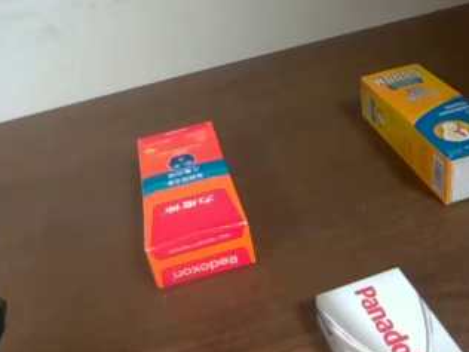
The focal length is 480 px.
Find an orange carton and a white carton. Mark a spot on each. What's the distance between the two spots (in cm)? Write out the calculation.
Orange carton: pixel (192, 210), depth: about 33.2 cm
White carton: pixel (395, 328), depth: about 24.3 cm
Gap in the image plane: about 11.6 cm
Depth gap = 33.2 - 24.3 = 8.9 cm
Distance = sqrt(gap in the image plane^2 + depth gap^2) = sqrt(11.6^2 + 8.9^2) = 14.6 cm
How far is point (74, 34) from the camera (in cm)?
60.8
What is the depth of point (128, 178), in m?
0.452
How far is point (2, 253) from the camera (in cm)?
39.2
